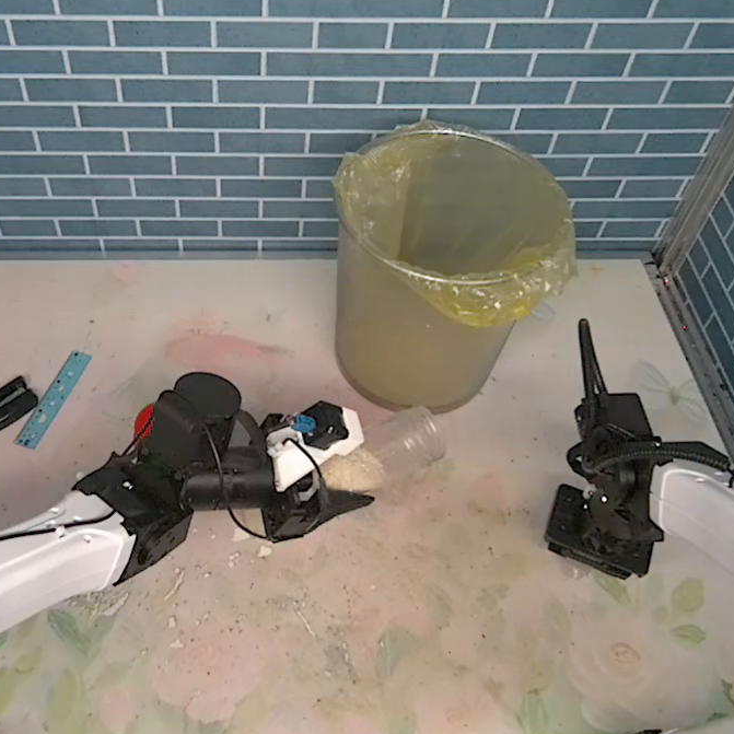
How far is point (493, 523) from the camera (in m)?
0.963
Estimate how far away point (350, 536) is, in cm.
94.8
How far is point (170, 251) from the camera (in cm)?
127.5
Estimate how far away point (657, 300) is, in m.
1.200
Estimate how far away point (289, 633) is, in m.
0.876
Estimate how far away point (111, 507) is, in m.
0.617
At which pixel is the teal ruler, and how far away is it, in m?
(43, 417), 1.051 m
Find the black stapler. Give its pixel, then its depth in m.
(13, 400), 1.038 m
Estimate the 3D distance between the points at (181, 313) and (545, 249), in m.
0.520
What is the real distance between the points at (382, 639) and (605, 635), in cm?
24.7
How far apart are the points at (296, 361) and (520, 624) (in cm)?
43.2
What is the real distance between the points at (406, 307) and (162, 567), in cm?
40.4
